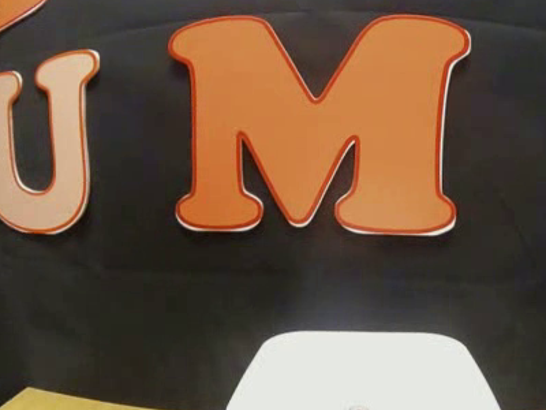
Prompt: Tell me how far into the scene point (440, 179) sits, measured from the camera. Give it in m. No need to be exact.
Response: Point (440, 179) has a depth from the camera of 0.48 m.

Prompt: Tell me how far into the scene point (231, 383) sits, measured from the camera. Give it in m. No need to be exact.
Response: Point (231, 383) has a depth from the camera of 0.61 m.

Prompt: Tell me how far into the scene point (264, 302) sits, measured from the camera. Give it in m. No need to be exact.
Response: Point (264, 302) has a depth from the camera of 0.56 m.

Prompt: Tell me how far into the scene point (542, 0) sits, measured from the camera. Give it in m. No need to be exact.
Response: Point (542, 0) has a depth from the camera of 0.41 m.

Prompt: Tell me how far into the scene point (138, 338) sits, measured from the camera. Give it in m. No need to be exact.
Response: Point (138, 338) has a depth from the camera of 0.63 m.

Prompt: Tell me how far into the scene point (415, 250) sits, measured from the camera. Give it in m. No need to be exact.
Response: Point (415, 250) has a depth from the camera of 0.50 m.

